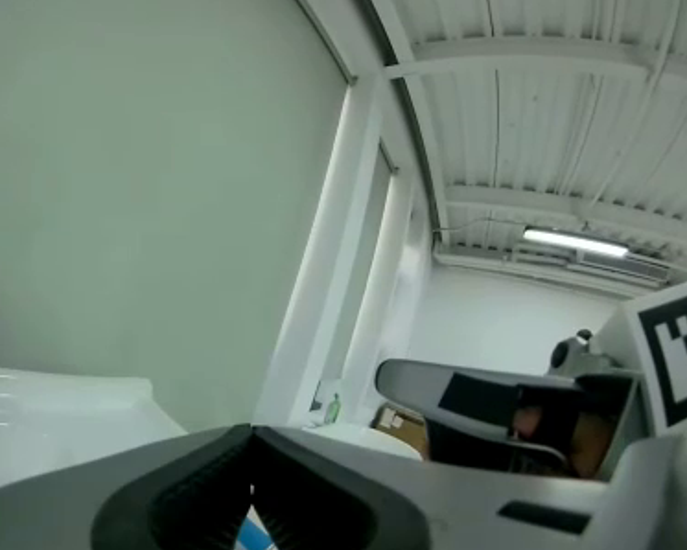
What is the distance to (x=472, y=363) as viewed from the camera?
14.161ft

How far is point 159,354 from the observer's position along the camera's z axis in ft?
2.440

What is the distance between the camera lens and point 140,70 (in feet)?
1.789

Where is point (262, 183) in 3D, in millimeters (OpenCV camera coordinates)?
(-317, -387, 1092)

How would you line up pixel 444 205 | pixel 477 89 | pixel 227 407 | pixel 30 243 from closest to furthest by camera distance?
pixel 30 243, pixel 227 407, pixel 477 89, pixel 444 205

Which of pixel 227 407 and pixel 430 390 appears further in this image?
pixel 227 407

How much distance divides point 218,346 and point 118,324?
1.441ft

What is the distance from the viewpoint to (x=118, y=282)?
0.593m

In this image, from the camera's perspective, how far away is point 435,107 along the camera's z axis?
2.242m

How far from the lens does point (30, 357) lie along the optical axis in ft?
1.220

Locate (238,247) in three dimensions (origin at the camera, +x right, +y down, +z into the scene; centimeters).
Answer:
(-39.7, -11.1, 101.8)

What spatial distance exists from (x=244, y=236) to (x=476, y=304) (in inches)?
171.40

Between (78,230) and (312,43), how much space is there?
1488 mm

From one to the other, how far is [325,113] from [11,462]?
179.6 centimetres

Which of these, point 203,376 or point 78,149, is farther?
point 203,376

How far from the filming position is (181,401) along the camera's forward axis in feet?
2.797

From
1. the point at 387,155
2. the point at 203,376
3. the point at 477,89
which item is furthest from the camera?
the point at 387,155

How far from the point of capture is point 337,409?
195.3cm

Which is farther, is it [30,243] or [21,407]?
[30,243]

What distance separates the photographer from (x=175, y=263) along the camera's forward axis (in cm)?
76.6

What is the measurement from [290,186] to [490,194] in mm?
2744

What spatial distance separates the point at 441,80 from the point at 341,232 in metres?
1.563

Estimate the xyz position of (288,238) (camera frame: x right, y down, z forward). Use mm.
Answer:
(-257, -179, 1316)
